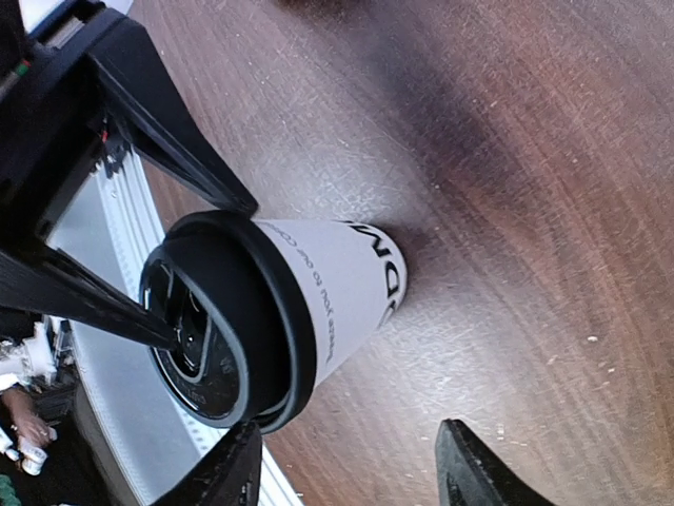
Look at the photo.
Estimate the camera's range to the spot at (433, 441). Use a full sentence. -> Measured from the camera, the spot at (433, 441) is 20.0 cm away.
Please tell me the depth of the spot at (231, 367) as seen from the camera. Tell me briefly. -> The depth of the spot at (231, 367) is 10.5 cm.
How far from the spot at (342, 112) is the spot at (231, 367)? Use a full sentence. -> The direct distance between the spot at (231, 367) and the spot at (342, 112) works out to 17.1 cm.
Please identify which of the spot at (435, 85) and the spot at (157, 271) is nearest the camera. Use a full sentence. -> Between the spot at (435, 85) and the spot at (157, 271), the lens is nearest to the spot at (157, 271).
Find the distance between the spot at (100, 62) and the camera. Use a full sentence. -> The estimated depth of the spot at (100, 62) from the camera is 7.9 cm.
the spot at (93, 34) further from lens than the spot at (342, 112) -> no
